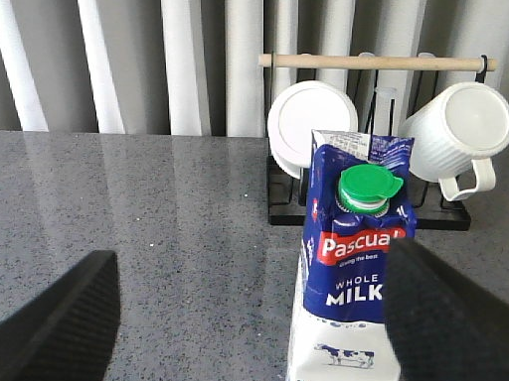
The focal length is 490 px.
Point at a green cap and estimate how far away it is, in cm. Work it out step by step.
Pixel: (366, 184)
Edges: (338, 188), (400, 188)
Size in the image = 400 - 338 = 62 px
Actual size ≈ 3.4 cm
Depth = focal length * actual size / size in the image = 490 * 3.4 / 62 = 26.9 cm
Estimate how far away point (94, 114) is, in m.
0.744
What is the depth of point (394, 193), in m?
0.270
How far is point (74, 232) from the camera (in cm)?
52.9
